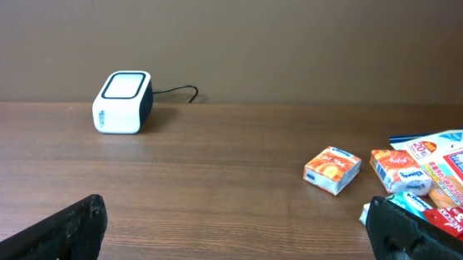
What left-right shift would put the TCP in line with the orange box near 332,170, in inches? Just the number. Use signs: + is left. -5.0
Determine the axial distance between the fingertips and the orange box. Use inches. Just the number. 9.0
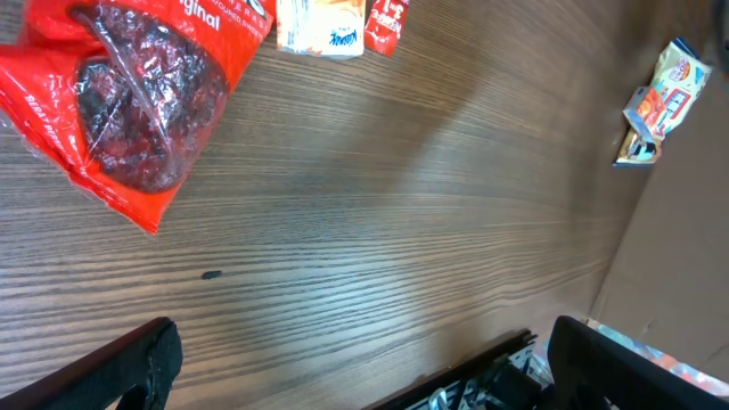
What left-right shift would put the TCP in line with the bag near 125,96, in inches? Just the number. Positive means left. +3.8
Determine the axial distance between the fingertips and the bag near 125,96. Use inches. Just the number. 3.2
